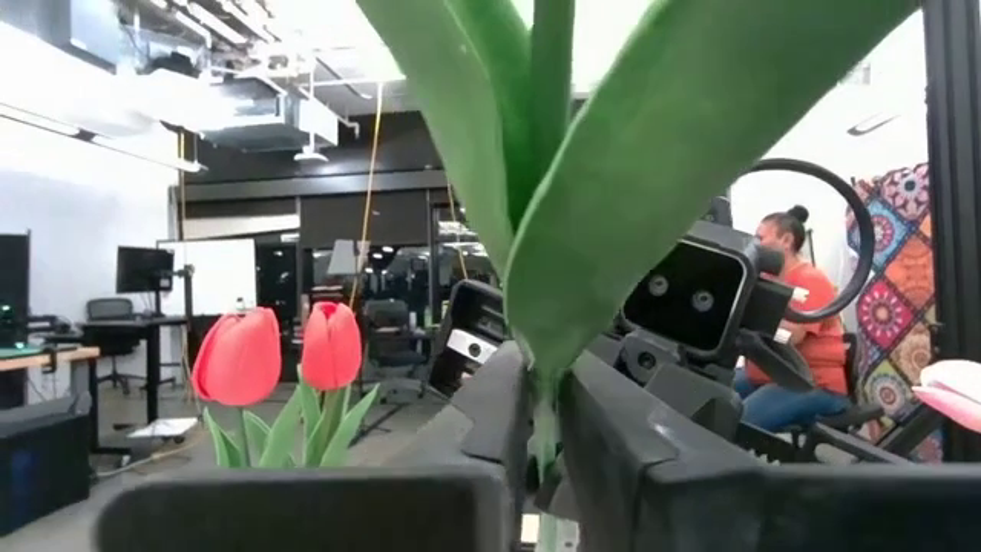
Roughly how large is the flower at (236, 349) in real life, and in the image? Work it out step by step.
Real size ≈ 4.0 cm
Endpoints: (236, 316), (236, 405)
Size in the image = 405 - 316 = 89 px
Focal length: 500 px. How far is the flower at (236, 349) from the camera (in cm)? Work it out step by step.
Depth = focal length × real size / size in the image = 500 × 4.0 / 89 = 22.5 cm
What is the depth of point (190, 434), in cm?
373.6
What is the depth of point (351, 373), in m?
0.27
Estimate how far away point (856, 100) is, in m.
3.23
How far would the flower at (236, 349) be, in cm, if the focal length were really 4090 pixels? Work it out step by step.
Depth = focal length × real size / size in the image = 4090 × 4.0 / 89 = 183.8 cm
